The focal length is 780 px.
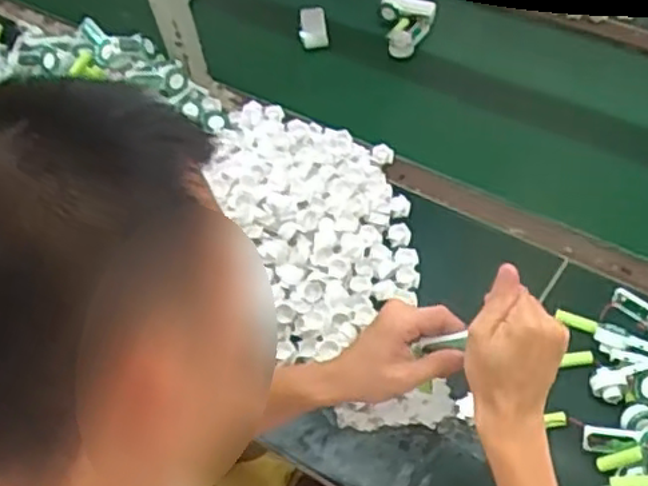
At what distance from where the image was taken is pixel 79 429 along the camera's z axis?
0.39 m

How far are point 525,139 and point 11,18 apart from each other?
40.17 inches

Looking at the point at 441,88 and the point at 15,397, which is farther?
the point at 441,88

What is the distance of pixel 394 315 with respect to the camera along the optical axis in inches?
25.34

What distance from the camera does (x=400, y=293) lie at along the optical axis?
970mm

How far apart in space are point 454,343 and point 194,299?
12.66 inches

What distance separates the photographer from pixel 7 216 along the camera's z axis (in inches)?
13.83

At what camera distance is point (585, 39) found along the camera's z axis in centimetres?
127.8

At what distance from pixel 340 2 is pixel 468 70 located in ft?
1.14

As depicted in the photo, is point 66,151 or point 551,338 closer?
point 66,151

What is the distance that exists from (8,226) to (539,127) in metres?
0.98

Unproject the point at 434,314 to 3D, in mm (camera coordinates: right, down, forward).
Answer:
(94, 60, 653)

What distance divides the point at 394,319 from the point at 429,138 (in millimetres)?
605

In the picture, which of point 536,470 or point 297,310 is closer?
point 536,470

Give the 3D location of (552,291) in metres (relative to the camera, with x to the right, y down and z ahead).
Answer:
(0.282, 0.060, 0.941)

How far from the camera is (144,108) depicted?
16.38 inches

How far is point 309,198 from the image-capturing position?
3.375 ft

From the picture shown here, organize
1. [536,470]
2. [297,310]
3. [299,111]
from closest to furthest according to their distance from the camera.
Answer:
[536,470], [297,310], [299,111]

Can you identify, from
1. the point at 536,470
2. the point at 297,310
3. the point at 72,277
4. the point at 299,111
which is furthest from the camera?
the point at 299,111

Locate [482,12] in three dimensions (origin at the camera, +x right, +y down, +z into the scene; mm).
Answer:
(276, -399, 1340)

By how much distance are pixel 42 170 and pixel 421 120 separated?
35.74 inches

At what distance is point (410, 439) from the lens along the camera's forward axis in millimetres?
848

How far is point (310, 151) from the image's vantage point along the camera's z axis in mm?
1107
